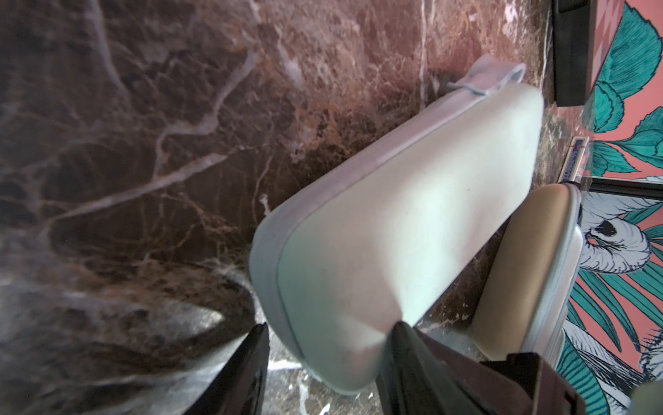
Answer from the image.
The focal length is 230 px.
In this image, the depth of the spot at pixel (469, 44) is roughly 15.8 cm.
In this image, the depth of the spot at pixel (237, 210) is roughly 8.6 cm.
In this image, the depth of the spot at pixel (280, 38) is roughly 8.4 cm.
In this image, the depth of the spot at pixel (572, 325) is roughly 61.3 cm.
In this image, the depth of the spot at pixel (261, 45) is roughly 8.1 cm.
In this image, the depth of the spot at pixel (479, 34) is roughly 16.3 cm.
